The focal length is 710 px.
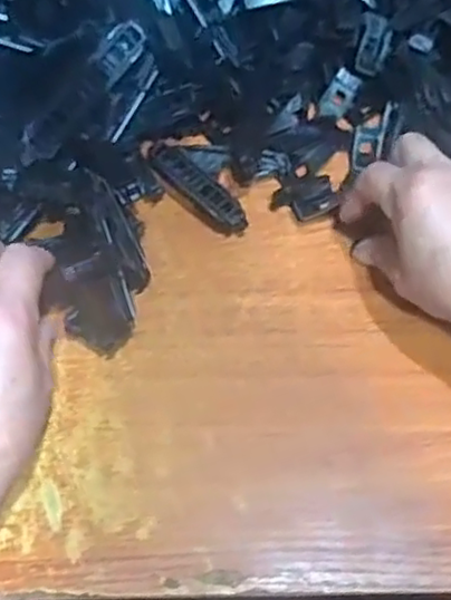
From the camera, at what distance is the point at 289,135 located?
0.50m

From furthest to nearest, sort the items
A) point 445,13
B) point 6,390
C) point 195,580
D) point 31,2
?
point 445,13 → point 31,2 → point 195,580 → point 6,390

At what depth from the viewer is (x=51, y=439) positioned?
40.5 cm

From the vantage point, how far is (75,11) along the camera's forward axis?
45.6 centimetres

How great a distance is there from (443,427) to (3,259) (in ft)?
0.86

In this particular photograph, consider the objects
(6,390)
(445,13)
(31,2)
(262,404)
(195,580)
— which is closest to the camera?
(6,390)

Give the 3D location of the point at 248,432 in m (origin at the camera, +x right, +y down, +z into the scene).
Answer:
(0.013, 0.078, 0.406)

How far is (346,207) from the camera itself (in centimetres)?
45.6

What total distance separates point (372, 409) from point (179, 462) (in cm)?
11.7

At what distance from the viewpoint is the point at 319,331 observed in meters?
0.44

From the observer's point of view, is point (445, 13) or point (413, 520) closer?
point (413, 520)

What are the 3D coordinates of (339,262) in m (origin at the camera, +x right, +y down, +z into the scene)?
(0.074, -0.022, 0.465)

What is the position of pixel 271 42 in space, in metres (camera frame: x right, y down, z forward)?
(0.032, -0.176, 0.518)

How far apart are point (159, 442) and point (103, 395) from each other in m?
0.04

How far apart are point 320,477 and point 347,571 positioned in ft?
0.17

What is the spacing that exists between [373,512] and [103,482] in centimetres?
15.3

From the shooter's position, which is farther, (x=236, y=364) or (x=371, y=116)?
(x=371, y=116)

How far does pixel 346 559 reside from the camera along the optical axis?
0.37 m

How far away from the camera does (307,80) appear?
50.5cm

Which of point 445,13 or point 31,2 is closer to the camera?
point 31,2

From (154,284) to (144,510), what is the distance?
0.14 meters

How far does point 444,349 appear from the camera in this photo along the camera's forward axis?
0.43 m

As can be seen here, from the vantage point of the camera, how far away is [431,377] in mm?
424
